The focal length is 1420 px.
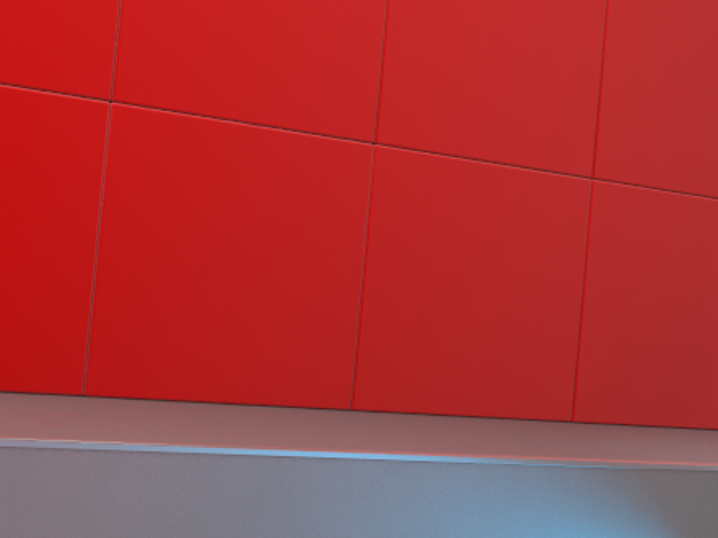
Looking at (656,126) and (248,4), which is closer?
(248,4)

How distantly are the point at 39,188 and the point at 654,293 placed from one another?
1290 millimetres

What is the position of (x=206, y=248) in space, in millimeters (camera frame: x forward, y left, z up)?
(2527, 266, 36)

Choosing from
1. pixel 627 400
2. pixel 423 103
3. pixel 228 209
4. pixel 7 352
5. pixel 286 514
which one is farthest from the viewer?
pixel 627 400

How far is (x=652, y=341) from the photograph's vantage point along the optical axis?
2.96 metres

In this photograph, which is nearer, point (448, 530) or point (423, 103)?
point (448, 530)

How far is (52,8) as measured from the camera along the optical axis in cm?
241

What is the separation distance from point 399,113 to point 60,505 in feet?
4.23

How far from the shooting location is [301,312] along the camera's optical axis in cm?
261

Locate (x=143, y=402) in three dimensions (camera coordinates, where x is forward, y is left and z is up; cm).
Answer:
(242, 36, -22)

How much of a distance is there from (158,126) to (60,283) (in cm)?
32

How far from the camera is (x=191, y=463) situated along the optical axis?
5.48ft

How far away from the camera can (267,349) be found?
2.58 m

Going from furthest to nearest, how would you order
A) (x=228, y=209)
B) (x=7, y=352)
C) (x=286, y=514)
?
(x=228, y=209) > (x=7, y=352) > (x=286, y=514)

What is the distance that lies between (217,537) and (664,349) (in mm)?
1528

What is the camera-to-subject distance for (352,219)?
2.65 meters

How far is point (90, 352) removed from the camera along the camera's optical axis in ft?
8.00

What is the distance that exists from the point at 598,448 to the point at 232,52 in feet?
3.15

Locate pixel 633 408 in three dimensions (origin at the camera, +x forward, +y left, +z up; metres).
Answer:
(2.94, -0.57, -0.29)

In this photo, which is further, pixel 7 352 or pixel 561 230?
pixel 561 230

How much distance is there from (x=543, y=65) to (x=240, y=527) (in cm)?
144

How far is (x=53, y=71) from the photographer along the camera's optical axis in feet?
7.90

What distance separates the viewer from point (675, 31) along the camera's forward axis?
2985mm
